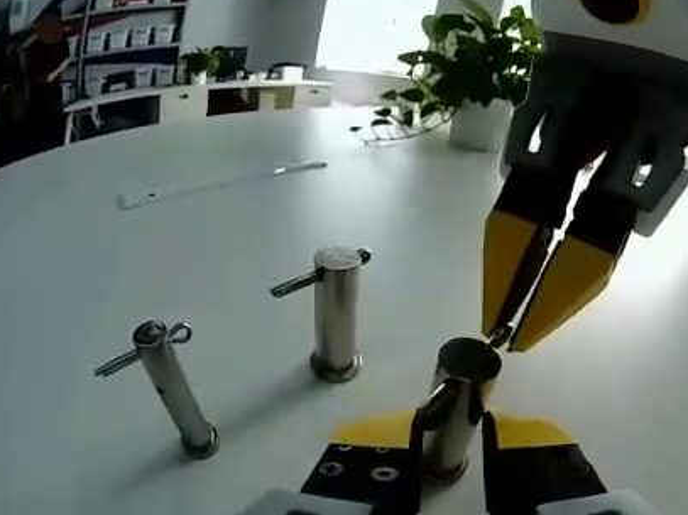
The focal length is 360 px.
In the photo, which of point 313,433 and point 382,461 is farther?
point 313,433

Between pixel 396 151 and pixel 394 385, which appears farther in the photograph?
pixel 396 151

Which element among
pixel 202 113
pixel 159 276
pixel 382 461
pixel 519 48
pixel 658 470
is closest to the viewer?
pixel 382 461

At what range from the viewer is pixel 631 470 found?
10.8 centimetres

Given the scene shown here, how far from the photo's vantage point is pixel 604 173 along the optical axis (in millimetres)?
102

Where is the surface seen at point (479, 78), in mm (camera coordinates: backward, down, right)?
(-642, -380, 262)

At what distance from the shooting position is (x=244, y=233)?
0.31 m

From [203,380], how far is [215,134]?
64.4 cm

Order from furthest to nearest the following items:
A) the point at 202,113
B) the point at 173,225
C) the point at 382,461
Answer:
the point at 202,113, the point at 173,225, the point at 382,461

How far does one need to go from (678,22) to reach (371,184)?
39.9 centimetres

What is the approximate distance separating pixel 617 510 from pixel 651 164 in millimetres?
116

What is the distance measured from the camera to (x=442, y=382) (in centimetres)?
10.1

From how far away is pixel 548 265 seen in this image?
0.351 feet

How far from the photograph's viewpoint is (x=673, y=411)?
131 millimetres

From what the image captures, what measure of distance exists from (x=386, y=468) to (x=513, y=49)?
833 mm

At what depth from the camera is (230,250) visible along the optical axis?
0.925ft

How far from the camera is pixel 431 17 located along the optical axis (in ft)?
2.24

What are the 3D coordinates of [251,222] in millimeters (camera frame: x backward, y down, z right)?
(-330, -32, -89)

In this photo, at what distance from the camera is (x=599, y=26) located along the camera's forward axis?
85 millimetres

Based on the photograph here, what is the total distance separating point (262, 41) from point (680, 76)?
6.18 meters

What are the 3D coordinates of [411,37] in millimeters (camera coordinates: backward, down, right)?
(-2977, -2138, 526)

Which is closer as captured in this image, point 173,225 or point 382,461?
point 382,461

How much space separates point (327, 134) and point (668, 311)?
683 millimetres
